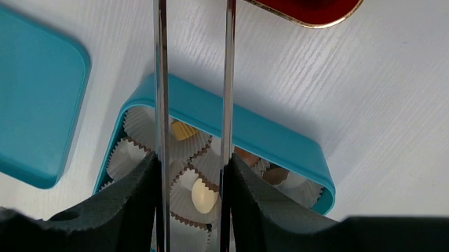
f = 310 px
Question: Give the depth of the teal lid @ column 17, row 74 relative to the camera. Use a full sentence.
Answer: The estimated depth of the teal lid @ column 17, row 74 from the camera is 29.0 centimeters.

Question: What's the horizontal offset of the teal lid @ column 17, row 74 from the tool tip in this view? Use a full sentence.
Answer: Measured left/right from the fingertips, the teal lid @ column 17, row 74 sits 17.0 centimeters left.

